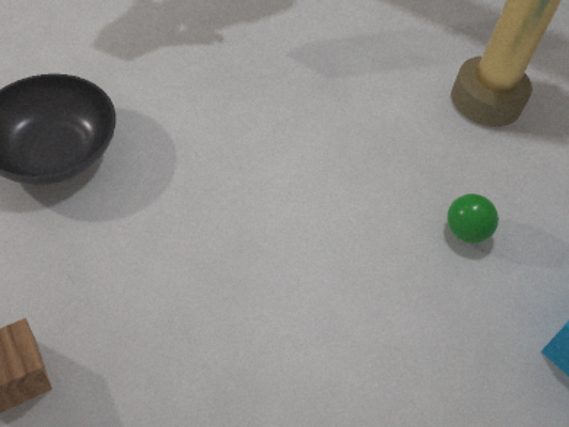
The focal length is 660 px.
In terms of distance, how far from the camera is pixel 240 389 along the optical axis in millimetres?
472

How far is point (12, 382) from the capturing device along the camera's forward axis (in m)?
0.42

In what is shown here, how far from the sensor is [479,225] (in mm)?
525

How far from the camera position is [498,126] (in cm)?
62.4

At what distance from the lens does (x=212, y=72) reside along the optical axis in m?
0.64

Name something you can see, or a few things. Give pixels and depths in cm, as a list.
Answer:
- cube (8, 366): 42.6 cm
- bowl (44, 128): 57.4 cm
- ball (473, 217): 52.5 cm

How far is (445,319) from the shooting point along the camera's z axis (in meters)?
0.52
